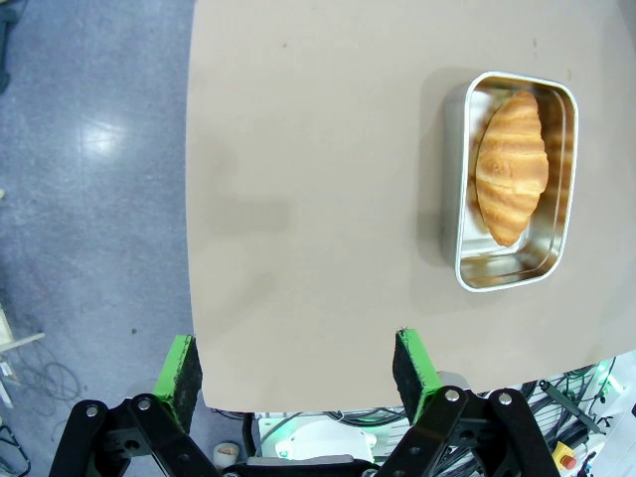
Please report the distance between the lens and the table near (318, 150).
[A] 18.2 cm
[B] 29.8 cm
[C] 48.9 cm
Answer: B
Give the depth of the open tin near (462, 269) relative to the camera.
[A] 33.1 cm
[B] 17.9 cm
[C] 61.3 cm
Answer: A
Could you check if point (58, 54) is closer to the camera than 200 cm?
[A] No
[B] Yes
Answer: B
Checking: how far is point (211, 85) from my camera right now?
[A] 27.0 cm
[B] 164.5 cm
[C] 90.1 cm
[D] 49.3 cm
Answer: A
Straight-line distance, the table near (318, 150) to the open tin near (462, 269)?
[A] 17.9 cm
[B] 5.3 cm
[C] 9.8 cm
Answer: A
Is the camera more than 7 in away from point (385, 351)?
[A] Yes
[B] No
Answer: A
